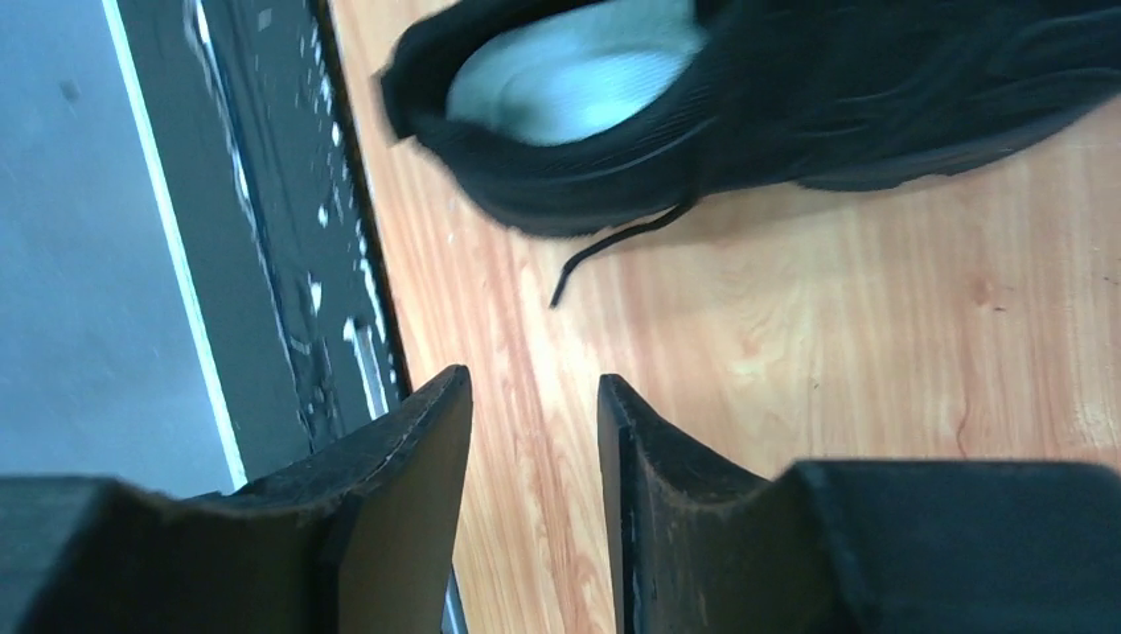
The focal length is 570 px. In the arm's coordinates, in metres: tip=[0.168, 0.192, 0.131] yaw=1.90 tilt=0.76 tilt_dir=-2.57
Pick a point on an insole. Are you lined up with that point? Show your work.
Insole: pixel (562, 78)
Going straight down, the gripper lands at: (604, 315)
Error right in the image ≈ -0.008 m
Error up in the image ≈ 0.094 m
Image right, in the arm's axes = (cos(yaw), sin(yaw)) = (cos(1.90), sin(1.90)) = (-0.323, 0.946)
Image up, in the arm's axes = (-sin(yaw), cos(yaw)) = (-0.946, -0.323)
Move = error right × image right + error up × image up = -0.008 × (-0.323, 0.946) + 0.094 × (-0.946, -0.323) = (-0.086, -0.038) m
New position = tip + move = (0.168, 0.192) + (-0.086, -0.038) = (0.082, 0.154) m
Length of the move = √((-0.086)² + (-0.038)²) = 0.094 m
Lined up (within 0.02 m)? 0.094 ≥ 0.02, so no
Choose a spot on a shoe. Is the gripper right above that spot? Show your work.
Shoe: pixel (596, 111)
Going straight down, the gripper lands at: (604, 315)
Error right in the image ≈ 0.005 m
Error up in the image ≈ 0.082 m
Image right, in the arm's axes = (cos(yaw), sin(yaw)) = (cos(1.90), sin(1.90)) = (-0.323, 0.946)
Image up, in the arm's axes = (-sin(yaw), cos(yaw)) = (-0.946, -0.323)
Move = error right × image right + error up × image up = 0.005 × (-0.323, 0.946) + 0.082 × (-0.946, -0.323) = (-0.079, -0.022) m
New position = tip + move = (0.168, 0.192) + (-0.079, -0.022) = (0.089, 0.170) m
Length of the move = √((-0.079)² + (-0.022)²) = 0.082 m
Lined up (within 0.02 m)? 0.082 ≥ 0.02, so no
